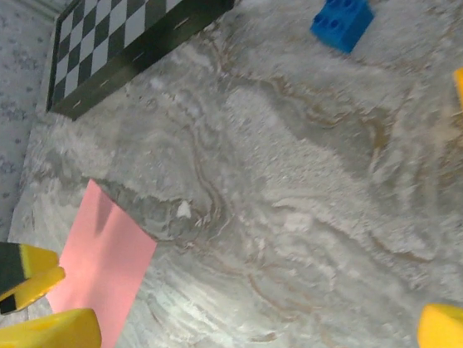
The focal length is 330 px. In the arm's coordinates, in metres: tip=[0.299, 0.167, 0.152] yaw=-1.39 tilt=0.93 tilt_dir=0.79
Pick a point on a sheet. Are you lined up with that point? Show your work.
Sheet: at (104, 258)
Where the gripper would land, going straight down: (394, 304)
Error right in the picture ≈ -0.343 m
Error up in the picture ≈ 0.054 m
Picture right, in the arm's axes = (cos(yaw), sin(yaw)) = (cos(-1.39), sin(-1.39)) = (0.180, -0.984)
Picture up, in the arm's axes = (-sin(yaw), cos(yaw)) = (0.984, 0.180)
Move = error right * picture right + error up * picture up = -0.343 * (0.180, -0.984) + 0.054 * (0.984, 0.180) = (-0.009, 0.347) m
New position = tip + move = (0.299, 0.167) + (-0.009, 0.347) = (0.290, 0.514) m
Length of the move = sqrt((-0.009)^2 + 0.347^2) = 0.347 m
Lined up (within 0.02 m)? 0.347 >= 0.02, so no
